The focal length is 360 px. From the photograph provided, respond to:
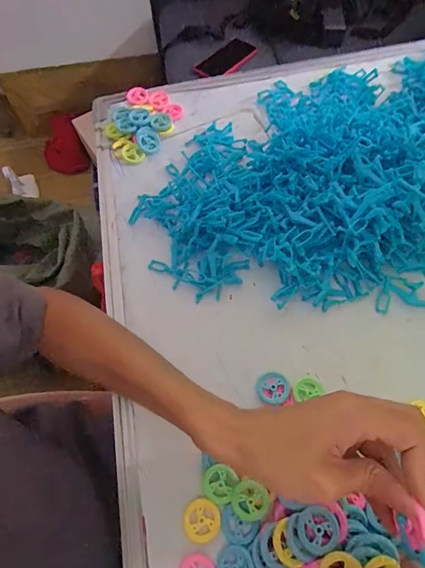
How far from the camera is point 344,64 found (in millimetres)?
536

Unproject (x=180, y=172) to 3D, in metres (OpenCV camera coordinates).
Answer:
(-0.040, -0.141, 0.458)

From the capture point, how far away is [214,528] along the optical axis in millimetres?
291

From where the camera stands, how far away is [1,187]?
1.28 m

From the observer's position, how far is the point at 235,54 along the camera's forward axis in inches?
37.45

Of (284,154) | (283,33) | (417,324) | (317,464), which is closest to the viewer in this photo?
(317,464)

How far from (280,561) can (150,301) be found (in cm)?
25.4

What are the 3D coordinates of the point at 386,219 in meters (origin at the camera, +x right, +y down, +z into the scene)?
(0.167, -0.062, 0.343)

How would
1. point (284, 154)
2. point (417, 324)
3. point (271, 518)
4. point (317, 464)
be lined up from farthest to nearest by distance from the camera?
point (284, 154) > point (417, 324) > point (271, 518) > point (317, 464)

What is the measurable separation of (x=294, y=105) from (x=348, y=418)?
42.0 centimetres

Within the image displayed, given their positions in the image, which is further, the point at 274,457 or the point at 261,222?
the point at 261,222

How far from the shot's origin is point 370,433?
210 mm

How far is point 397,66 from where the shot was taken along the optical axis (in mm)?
511

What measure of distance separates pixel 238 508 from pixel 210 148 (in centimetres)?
38.4

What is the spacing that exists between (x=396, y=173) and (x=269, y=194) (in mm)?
128

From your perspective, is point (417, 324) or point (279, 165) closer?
point (417, 324)

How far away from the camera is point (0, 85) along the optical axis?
3.815 ft

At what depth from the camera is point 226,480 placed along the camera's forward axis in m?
0.30

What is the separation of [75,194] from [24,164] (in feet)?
0.65

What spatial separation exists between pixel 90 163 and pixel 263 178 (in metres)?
1.02

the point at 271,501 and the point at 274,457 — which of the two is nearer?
the point at 274,457

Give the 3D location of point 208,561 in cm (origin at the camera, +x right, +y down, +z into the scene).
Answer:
(-0.3, 21.3, 28.1)

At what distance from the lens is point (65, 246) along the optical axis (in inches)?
31.83
